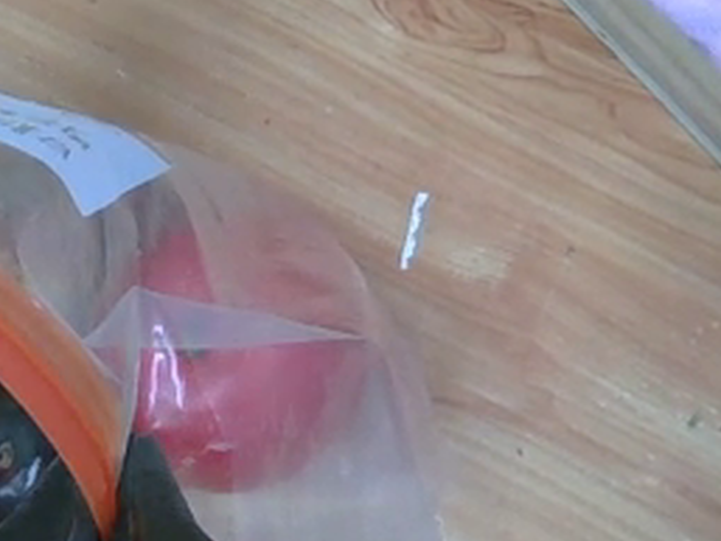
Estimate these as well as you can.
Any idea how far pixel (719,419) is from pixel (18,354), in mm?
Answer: 303mm
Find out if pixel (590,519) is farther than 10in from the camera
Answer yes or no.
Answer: Yes
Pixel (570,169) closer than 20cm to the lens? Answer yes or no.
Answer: No
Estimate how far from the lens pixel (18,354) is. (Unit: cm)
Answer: 11.1cm
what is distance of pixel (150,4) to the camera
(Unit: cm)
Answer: 36.0cm
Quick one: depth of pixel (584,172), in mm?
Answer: 374mm
